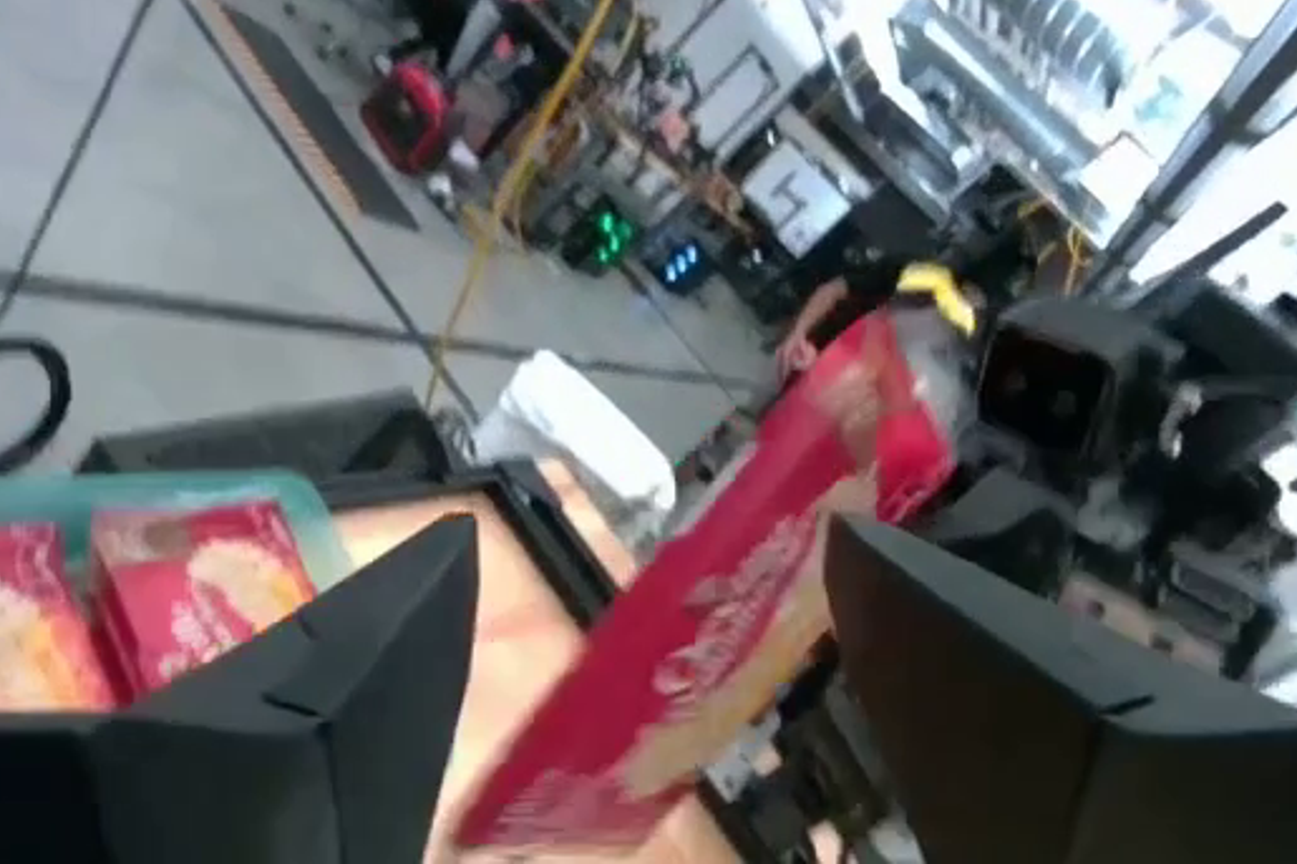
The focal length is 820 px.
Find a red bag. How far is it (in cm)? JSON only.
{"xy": [202, 573], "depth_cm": 39.0}
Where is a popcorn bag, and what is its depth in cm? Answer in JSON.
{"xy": [852, 449], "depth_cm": 15.9}
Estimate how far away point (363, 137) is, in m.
3.846
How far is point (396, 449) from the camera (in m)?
0.679
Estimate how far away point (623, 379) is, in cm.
419.7
